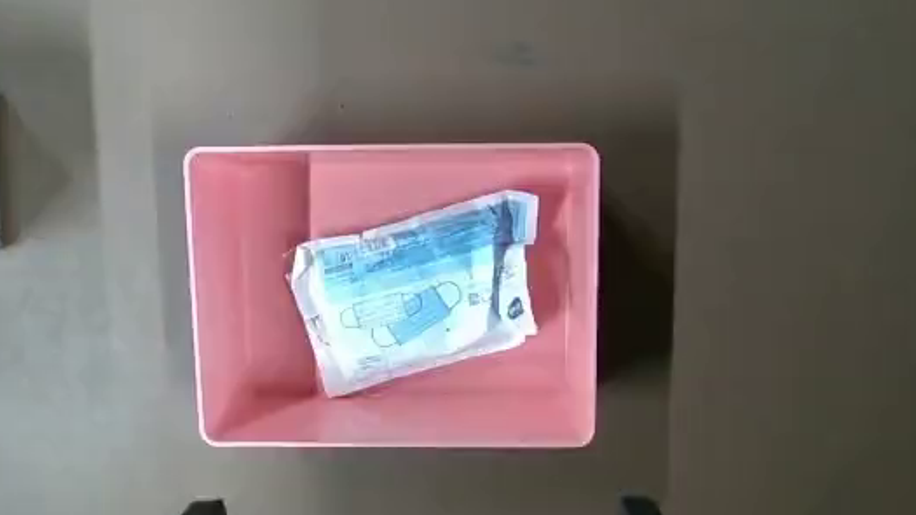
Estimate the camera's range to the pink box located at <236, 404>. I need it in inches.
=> approximately 23.8 in
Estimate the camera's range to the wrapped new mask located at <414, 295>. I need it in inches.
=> approximately 23.8 in
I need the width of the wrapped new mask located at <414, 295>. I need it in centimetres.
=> approximately 13.5 cm
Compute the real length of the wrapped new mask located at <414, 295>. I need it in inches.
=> approximately 8.3 in
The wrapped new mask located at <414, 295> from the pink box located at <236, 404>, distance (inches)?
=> approximately 7.4 in
